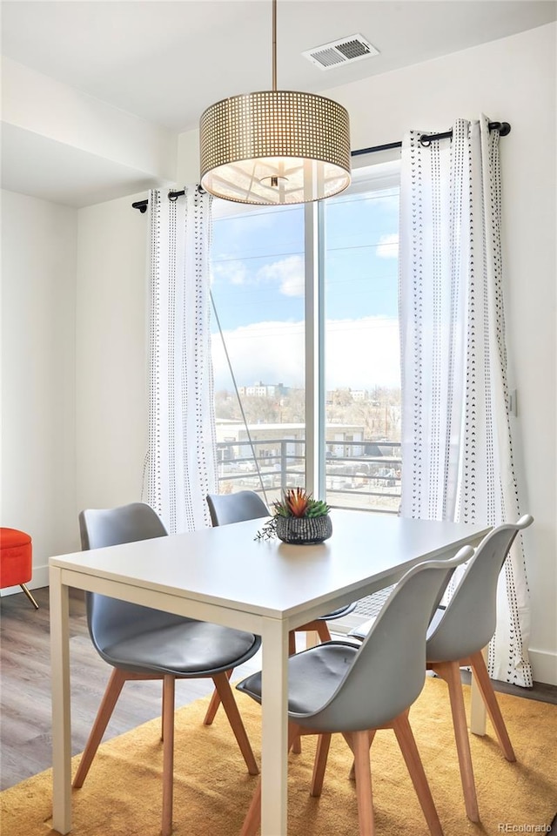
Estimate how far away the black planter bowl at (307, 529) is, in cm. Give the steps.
Edges: (275, 531), (332, 529)
Physical size ≈ 18.3 cm
Size in pixels = √((332 − 275)² + (531 − 529)²) = 57 px
Focal length ≈ 700 px
Distance from the camera = focal length × physical size ÷ size in pixels = 700 × 18.3 ÷ 57 = 224.7 cm
